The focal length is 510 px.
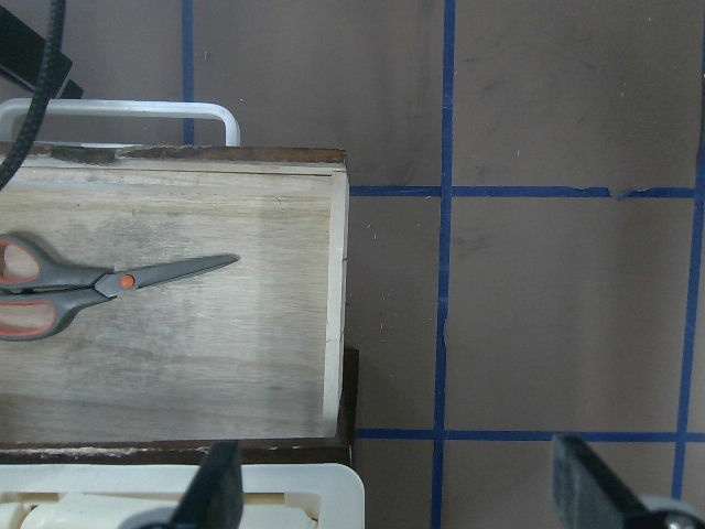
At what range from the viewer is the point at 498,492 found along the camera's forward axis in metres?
0.510

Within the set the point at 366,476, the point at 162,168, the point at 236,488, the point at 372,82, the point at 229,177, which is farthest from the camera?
the point at 366,476

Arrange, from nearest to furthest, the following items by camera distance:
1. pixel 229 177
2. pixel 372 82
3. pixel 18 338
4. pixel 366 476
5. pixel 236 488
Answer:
pixel 236 488 → pixel 229 177 → pixel 18 338 → pixel 372 82 → pixel 366 476

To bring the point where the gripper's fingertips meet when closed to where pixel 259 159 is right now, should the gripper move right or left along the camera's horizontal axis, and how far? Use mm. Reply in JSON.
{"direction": "left", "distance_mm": 69}

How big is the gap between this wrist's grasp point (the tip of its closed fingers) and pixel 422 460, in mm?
377

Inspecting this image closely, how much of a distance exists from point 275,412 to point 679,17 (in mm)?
496

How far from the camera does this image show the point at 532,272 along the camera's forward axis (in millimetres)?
489

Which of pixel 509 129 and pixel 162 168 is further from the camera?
pixel 509 129

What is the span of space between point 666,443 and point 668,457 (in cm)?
1.5

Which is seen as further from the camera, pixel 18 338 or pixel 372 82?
pixel 372 82

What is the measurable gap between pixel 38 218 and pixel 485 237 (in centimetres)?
37.4

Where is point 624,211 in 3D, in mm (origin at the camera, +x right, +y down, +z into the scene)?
(255, -52, 482)

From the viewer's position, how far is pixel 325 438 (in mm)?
304

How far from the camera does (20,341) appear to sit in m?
0.369

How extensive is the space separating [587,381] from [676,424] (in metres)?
0.099

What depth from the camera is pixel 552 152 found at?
47.8 cm

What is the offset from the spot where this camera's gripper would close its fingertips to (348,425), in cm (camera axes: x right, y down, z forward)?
(-1.6, 4.4, 16.6)

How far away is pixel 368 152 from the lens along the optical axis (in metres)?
0.482

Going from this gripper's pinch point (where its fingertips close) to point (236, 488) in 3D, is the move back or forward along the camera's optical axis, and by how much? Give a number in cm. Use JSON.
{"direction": "back", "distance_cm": 1.9}

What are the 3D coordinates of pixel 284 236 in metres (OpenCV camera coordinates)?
(-0.050, -0.022, 0.371)

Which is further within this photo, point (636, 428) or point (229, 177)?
point (636, 428)

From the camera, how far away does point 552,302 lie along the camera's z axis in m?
0.492

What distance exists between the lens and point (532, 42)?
0.469 m

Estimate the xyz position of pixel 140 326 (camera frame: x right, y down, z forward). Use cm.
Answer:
(-15.6, 4.4, 37.4)

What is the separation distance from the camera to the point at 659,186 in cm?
48.0

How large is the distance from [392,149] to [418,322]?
0.167 meters

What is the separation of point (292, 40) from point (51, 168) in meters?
0.247
